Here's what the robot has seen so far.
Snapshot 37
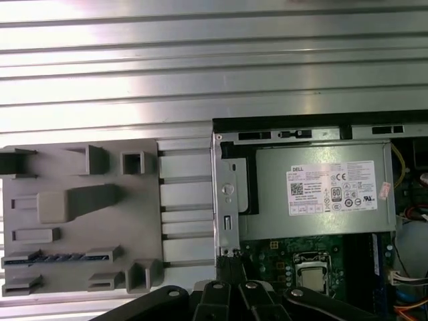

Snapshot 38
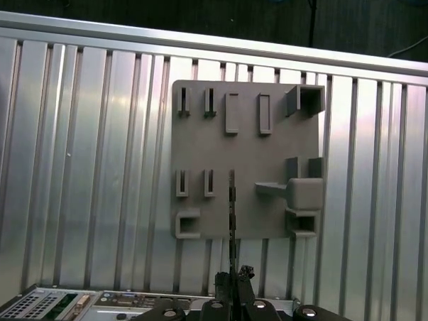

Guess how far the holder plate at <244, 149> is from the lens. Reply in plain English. The camera is 38.8 cm from the holder plate at <244, 149>.
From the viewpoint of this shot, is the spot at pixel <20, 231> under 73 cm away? Yes.
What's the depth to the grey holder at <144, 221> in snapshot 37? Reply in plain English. Roughly 37.0 cm from the viewpoint.
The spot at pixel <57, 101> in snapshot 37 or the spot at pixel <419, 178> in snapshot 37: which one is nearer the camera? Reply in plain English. The spot at pixel <419, 178> in snapshot 37, it seems.
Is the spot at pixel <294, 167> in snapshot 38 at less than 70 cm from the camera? Yes.
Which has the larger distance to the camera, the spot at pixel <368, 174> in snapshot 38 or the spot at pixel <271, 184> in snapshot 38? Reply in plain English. The spot at pixel <368, 174> in snapshot 38 lies farther out.
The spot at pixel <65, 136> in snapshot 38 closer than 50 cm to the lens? Yes.
